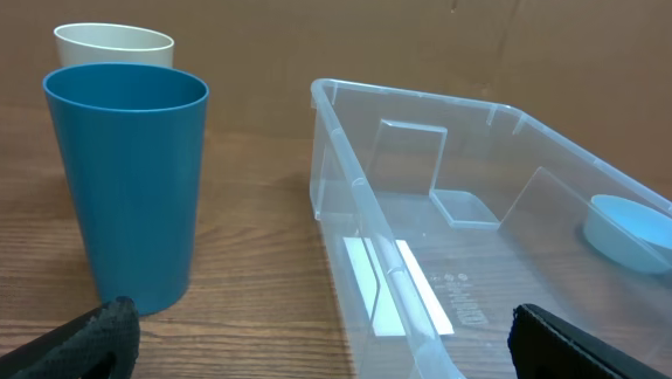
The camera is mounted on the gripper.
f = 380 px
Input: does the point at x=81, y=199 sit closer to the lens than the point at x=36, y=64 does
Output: Yes.
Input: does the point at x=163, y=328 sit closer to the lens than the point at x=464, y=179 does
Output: Yes.
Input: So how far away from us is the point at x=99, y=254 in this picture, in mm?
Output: 247
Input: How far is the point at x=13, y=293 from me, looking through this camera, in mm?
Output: 275
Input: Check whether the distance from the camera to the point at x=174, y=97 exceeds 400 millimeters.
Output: No.
